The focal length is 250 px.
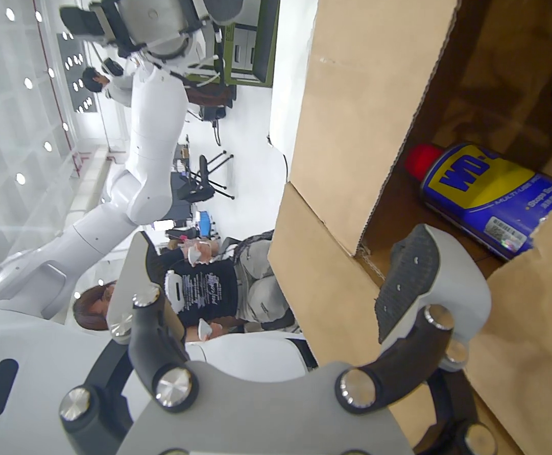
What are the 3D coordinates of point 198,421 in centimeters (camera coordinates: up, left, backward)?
(-4.2, 1.7, -5.2)

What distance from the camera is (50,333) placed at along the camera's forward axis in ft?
1.118

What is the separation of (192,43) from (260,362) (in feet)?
1.639

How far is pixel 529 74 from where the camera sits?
0.554ft

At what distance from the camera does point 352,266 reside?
175mm

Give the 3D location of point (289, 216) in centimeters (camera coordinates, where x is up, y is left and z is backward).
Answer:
(1.1, -1.2, -25.7)

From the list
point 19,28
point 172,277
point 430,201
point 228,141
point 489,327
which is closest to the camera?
point 489,327

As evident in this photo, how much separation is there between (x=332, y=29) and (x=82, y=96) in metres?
7.171

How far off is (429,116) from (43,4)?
7.871 m

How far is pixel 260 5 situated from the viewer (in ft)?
4.439

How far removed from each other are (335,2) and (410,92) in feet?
0.268

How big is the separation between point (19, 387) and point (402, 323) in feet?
1.414

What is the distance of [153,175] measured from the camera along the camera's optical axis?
0.464m

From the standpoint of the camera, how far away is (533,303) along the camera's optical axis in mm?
84

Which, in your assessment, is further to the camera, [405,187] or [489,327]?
[405,187]

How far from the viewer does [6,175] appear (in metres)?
4.032

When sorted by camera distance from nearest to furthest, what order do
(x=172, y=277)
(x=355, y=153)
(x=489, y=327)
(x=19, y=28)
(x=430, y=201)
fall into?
(x=489, y=327)
(x=355, y=153)
(x=430, y=201)
(x=172, y=277)
(x=19, y=28)

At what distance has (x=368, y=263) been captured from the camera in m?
0.166

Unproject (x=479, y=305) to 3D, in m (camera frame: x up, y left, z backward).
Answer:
(-0.024, -0.062, -0.071)

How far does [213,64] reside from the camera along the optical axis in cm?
160.3

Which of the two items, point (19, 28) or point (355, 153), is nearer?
point (355, 153)

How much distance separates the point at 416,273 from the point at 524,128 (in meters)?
0.207
